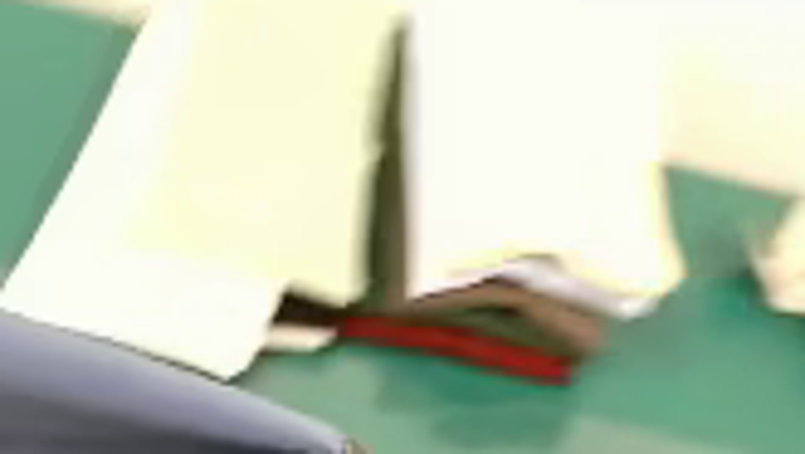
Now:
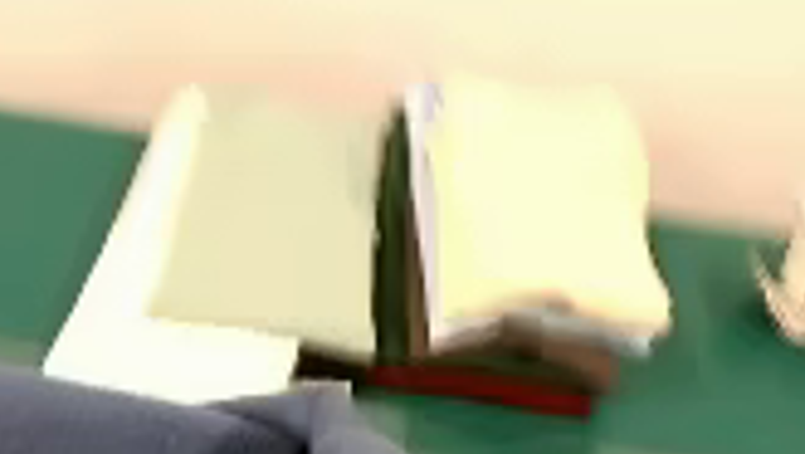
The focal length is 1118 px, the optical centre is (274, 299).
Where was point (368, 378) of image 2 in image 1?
[347, 326]
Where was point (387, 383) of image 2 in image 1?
[365, 332]
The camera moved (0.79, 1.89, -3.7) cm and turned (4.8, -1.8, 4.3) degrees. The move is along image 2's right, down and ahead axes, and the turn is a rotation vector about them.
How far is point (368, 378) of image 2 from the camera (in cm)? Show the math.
In image 1: (347, 326)
Lens distortion: small
Without the rotation = (347, 326) rotated by (-4.8, 1.8, -4.3) degrees = (388, 413)
Disparity in y = 413 − 378 = 35 px
Pixels from centre = 413 − 299 = 114 px
Depth = (focal length × move down − pixels from centre × move ahead) ÷ disparity = (1118 × 1.89 − 114 × (-3.7)) ÷ 35 = (2113.02 − (-421.8)) ÷ 35 = 2534.82 ÷ 35 = 72.4 cm
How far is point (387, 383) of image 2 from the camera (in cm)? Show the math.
In image 1: (365, 332)
Lens distortion: small
Without the rotation = (365, 332) rotated by (-4.8, 1.8, -4.3) degrees = (407, 418)
Disparity in y = 418 − 383 = 35 px
Pixels from centre = 418 − 299 = 119 px
Depth = (focal length × move down − pixels from centre × move ahead) ÷ disparity = (1118 × 1.89 − 119 × (-3.7)) ÷ 35 = (2113.02 − (-440.3)) ÷ 35 = 2553.32 ÷ 35 = 73.0 cm
